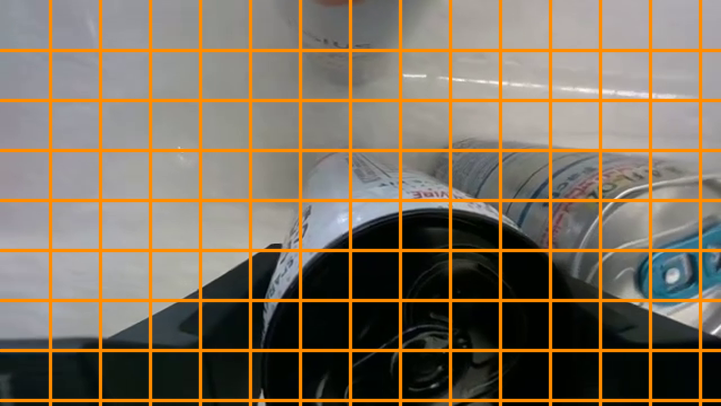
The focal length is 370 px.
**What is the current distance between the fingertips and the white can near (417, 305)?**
Something like 0.041 m.

